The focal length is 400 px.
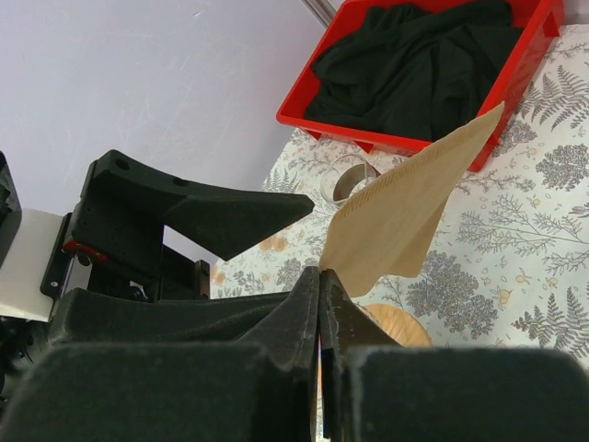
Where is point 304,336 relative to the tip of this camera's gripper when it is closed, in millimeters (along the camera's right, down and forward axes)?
(-8, 4, -67)

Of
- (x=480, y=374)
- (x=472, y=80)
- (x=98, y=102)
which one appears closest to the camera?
(x=480, y=374)

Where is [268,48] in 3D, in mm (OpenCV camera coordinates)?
(-53, -360, 839)

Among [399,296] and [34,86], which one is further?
[34,86]

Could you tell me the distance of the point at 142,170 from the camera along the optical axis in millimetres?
232

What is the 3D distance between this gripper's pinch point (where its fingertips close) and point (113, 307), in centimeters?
8.7

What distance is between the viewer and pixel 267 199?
0.24 meters

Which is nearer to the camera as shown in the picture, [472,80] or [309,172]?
[472,80]

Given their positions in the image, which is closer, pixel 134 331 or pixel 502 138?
pixel 134 331

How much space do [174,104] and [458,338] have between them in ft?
2.09

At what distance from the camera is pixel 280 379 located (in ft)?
0.14

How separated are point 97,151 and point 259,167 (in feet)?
1.07

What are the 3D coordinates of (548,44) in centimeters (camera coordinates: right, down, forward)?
(34.8, -24.2, 51.9)

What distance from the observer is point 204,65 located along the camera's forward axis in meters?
0.78

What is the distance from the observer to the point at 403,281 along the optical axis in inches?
20.90

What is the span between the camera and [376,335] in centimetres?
8.2

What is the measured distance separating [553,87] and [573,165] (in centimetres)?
12.7

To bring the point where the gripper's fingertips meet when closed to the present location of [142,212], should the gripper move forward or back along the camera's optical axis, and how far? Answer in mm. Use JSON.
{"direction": "forward", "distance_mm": 87}

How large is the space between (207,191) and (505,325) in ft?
1.18

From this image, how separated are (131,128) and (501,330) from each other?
2.232 ft

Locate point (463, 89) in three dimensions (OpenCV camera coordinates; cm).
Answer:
(22.3, -17.3, 51.1)

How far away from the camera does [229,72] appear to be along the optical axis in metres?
0.81

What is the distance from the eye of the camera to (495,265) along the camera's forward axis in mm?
455

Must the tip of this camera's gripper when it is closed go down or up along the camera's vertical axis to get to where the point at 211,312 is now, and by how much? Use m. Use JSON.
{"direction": "down", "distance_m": 0.021}

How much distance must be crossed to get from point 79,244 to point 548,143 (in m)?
0.51

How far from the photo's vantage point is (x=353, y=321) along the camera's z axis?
0.09 meters

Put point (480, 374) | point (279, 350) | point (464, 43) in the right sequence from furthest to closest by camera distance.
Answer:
1. point (464, 43)
2. point (279, 350)
3. point (480, 374)
